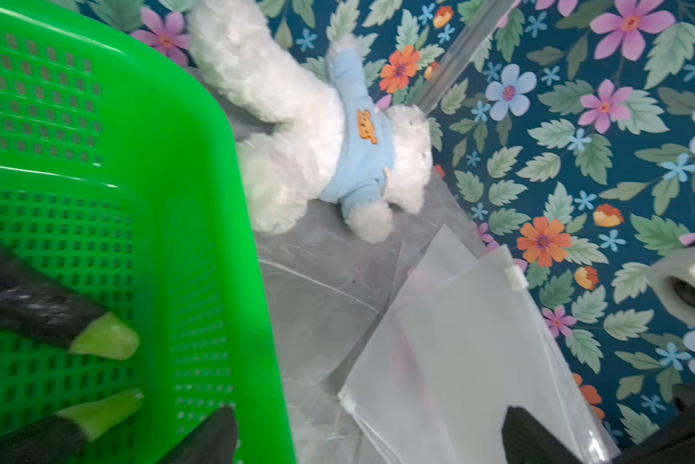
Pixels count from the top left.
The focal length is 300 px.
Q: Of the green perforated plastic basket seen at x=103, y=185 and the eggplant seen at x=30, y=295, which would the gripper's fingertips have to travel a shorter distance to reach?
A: eggplant
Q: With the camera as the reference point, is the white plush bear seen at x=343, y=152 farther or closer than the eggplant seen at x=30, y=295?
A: farther
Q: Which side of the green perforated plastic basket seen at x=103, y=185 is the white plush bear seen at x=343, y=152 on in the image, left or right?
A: right
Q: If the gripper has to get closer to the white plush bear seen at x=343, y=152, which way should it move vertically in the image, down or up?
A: up
